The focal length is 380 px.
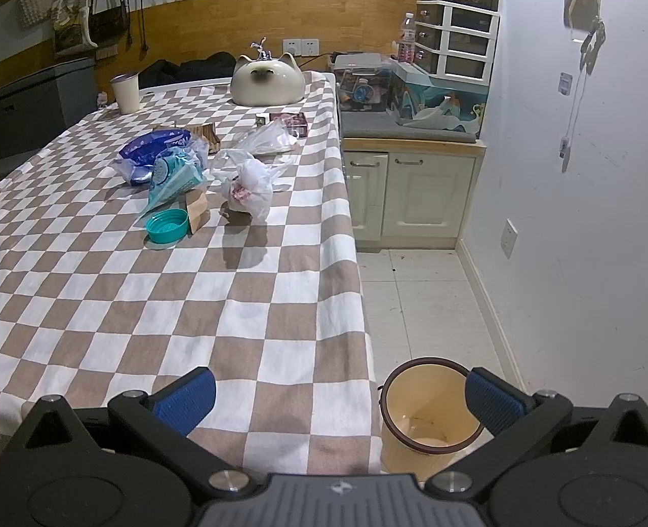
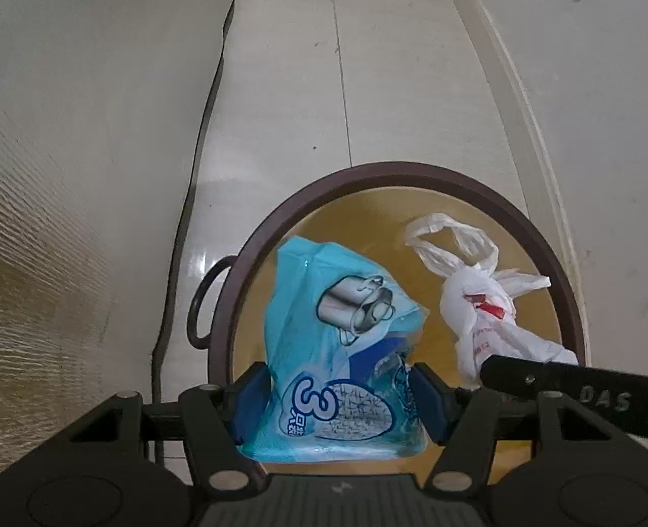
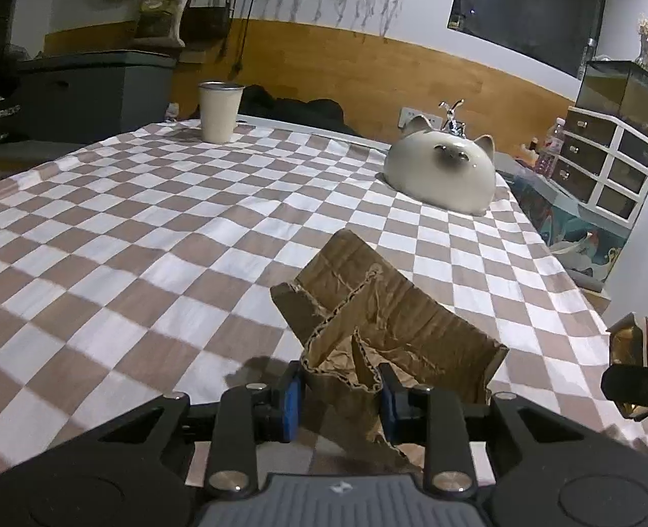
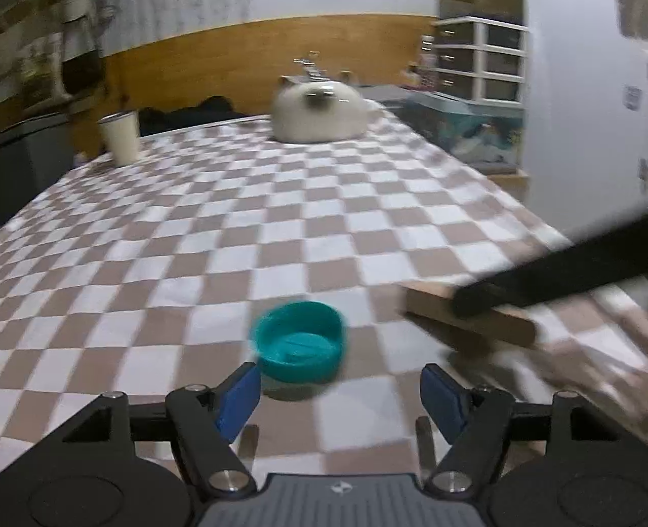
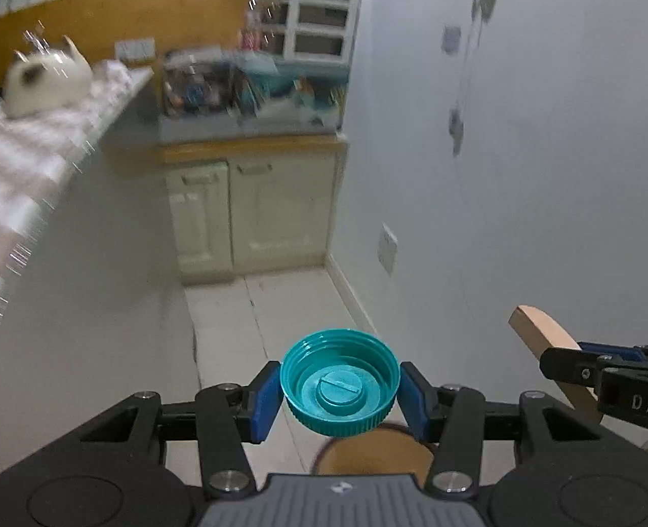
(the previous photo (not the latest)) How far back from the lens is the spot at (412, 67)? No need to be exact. about 59 inches
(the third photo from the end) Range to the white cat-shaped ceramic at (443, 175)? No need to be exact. about 20 inches
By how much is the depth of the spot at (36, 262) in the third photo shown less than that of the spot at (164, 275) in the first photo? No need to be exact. 4 inches
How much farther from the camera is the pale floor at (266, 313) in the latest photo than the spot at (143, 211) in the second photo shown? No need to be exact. 36 inches
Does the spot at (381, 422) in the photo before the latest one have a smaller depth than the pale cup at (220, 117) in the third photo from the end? yes
